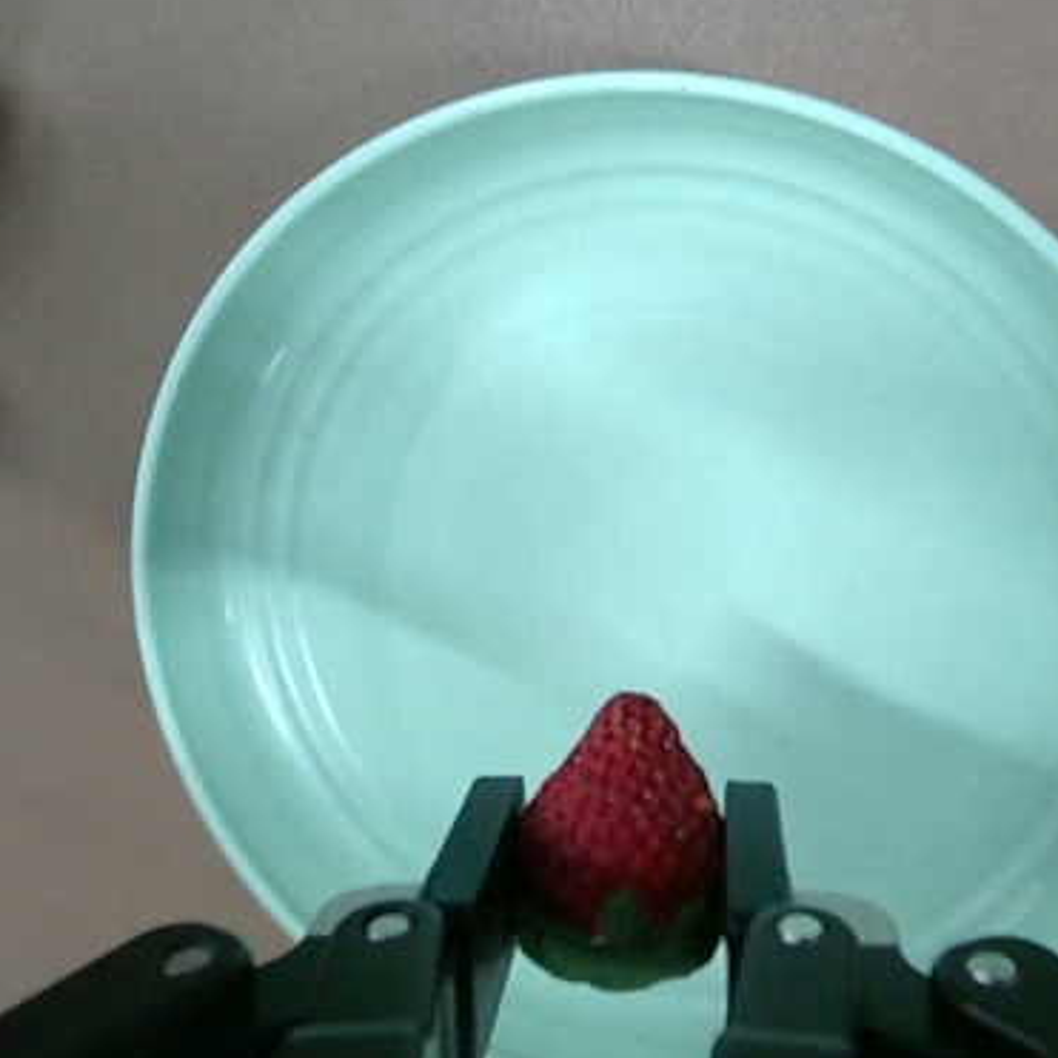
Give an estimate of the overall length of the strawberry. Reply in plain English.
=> It measures roughly 37mm.
